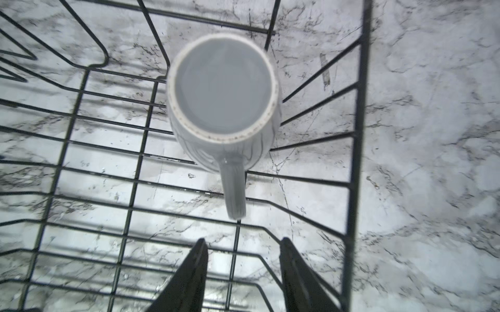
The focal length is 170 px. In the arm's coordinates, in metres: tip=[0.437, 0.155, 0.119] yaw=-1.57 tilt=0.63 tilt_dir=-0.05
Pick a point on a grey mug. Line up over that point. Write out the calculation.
Grey mug: pixel (223, 85)
Going straight down, the gripper lands at: (237, 212)
Gap right in the image ≈ -0.009 m
Gap up in the image ≈ 0.077 m
Image right, in the arm's axes = (cos(yaw), sin(yaw)) = (cos(-1.57), sin(-1.57)) = (0.001, -1.000)
Image up, in the arm's axes = (-sin(yaw), cos(yaw)) = (1.000, 0.001)
Move = gap right × image right + gap up × image up = -0.009 × (0.001, -1.000) + 0.077 × (1.000, 0.001) = (0.077, 0.009) m
New position = tip + move = (0.437, 0.155) + (0.077, 0.009) = (0.514, 0.164) m
Length of the move = √(0.077² + 0.009²) = 0.078 m
Lined up already (within 0.02 m)? 0.078 ≥ 0.02, so no
